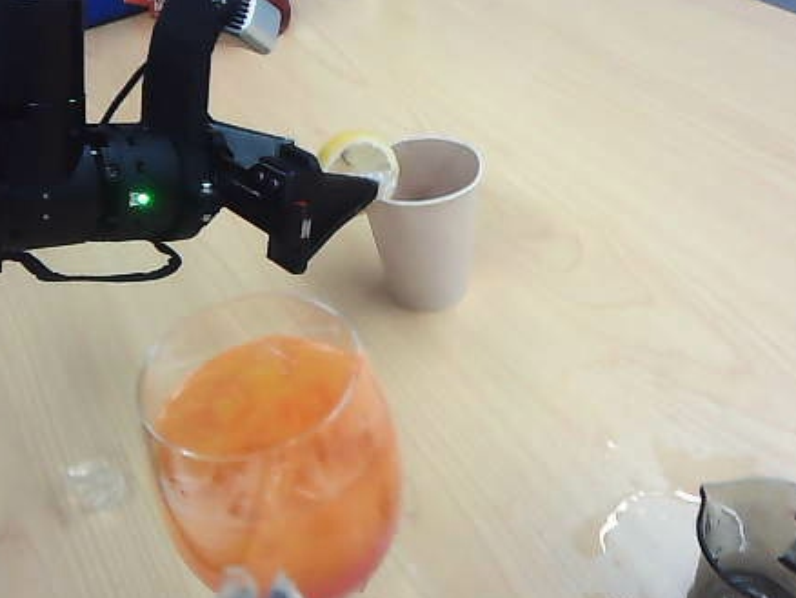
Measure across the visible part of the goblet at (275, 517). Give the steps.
Real span ≈ 6.8 cm
Opposite edges: (172, 535), (399, 497)
Apparent span = √((399 − 172)² + (535 − 497)²) = 230 px
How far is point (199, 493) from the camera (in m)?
0.224
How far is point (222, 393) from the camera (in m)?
0.244
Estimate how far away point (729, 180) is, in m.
0.591
